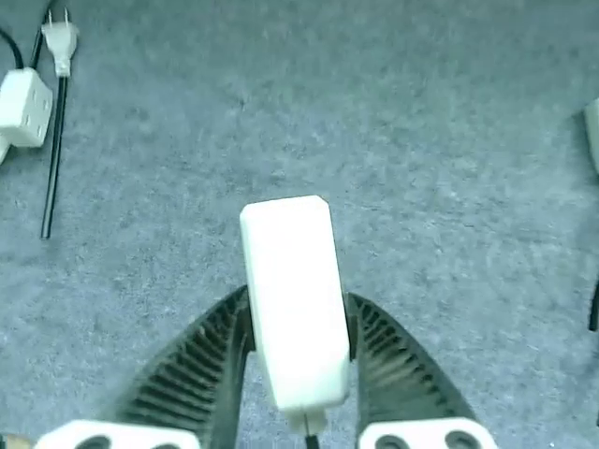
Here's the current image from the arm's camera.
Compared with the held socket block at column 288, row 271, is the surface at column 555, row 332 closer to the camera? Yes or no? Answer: No.
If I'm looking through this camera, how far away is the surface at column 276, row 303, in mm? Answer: 109mm.
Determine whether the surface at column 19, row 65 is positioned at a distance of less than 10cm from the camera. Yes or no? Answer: No.
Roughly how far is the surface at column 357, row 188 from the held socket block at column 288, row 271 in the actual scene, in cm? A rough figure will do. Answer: 19cm.
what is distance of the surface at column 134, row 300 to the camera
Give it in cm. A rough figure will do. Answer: 29cm.
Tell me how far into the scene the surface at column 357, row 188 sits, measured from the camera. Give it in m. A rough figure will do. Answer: 0.29m.
